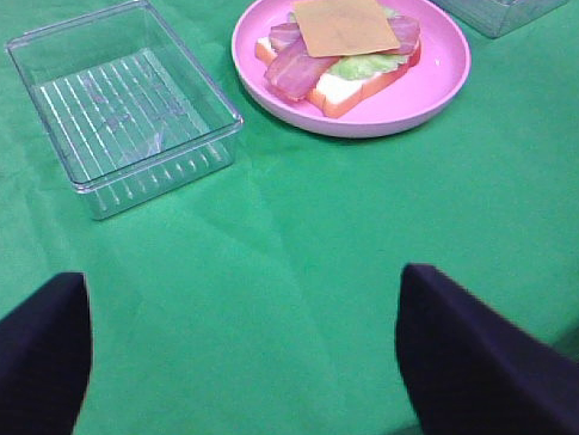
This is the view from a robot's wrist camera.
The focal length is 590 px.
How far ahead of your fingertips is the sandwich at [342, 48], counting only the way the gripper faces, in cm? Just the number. 41.8
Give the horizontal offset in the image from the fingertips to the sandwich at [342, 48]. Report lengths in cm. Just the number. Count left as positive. -9.7
